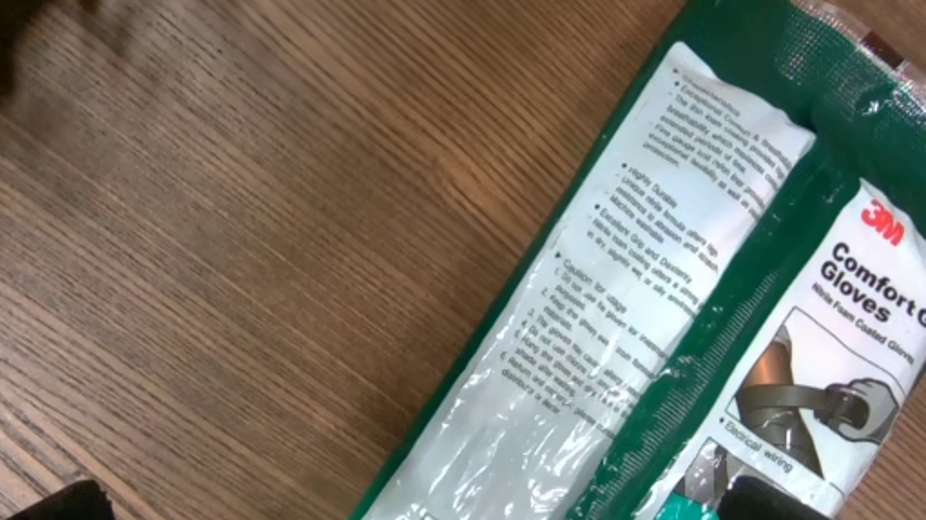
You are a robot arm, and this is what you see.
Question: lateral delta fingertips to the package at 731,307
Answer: I'd say 9.3 centimetres right.

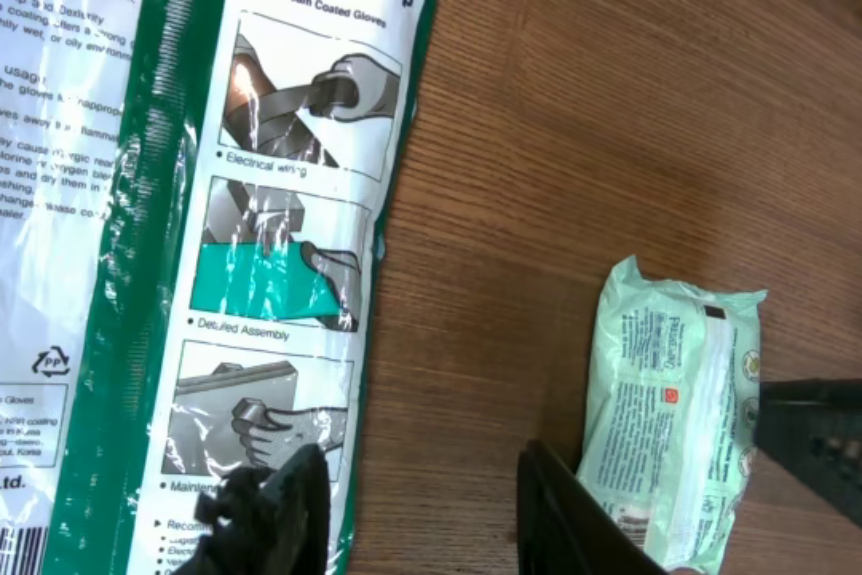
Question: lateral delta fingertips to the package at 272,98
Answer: I'd say 4.4 centimetres left.

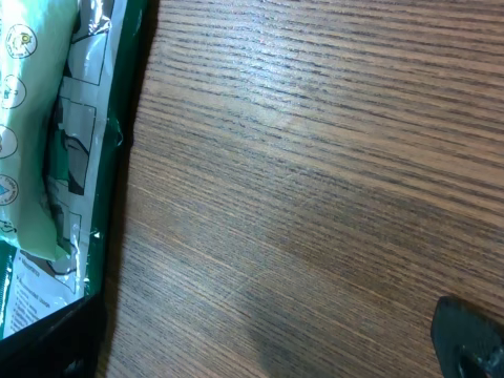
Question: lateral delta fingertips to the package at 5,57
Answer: I'd say 9.9 centimetres left.

